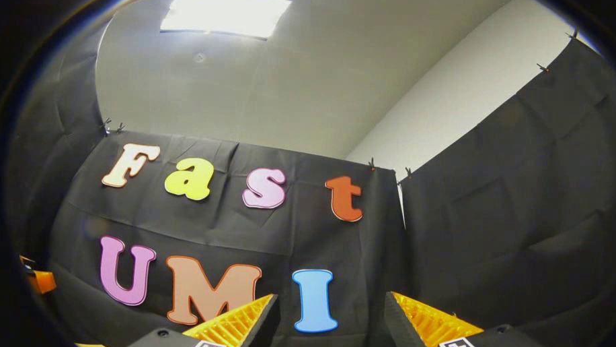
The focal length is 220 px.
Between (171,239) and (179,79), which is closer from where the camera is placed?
(171,239)

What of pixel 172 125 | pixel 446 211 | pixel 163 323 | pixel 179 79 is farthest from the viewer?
pixel 172 125

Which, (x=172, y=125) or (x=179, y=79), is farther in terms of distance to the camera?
(x=172, y=125)

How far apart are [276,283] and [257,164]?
2.115ft

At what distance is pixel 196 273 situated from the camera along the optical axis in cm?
64.8

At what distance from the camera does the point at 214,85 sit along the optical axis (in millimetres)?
2058

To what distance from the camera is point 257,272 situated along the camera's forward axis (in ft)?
2.38

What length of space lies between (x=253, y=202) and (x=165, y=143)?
64.9 cm

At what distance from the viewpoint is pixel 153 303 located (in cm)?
50.6

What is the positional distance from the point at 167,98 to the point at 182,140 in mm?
1625

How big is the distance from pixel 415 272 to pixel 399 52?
208.6 centimetres

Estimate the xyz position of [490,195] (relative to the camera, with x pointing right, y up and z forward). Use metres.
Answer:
(0.777, -0.063, 0.714)

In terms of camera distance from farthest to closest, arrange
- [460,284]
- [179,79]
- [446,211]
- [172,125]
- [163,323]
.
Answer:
1. [172,125]
2. [179,79]
3. [446,211]
4. [460,284]
5. [163,323]

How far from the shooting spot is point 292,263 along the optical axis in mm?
789

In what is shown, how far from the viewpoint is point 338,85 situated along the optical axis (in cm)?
216.5

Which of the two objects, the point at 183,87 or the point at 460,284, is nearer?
the point at 460,284

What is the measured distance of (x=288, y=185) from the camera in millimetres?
1053

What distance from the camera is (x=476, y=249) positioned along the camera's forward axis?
0.67 meters

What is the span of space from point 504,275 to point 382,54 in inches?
84.25

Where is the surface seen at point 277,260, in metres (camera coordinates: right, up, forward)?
(-0.122, -0.368, 0.782)

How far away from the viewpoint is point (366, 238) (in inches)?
37.01

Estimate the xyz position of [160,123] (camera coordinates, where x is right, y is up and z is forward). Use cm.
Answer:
(-192.8, 84.8, 238.7)

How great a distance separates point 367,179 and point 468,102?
958mm
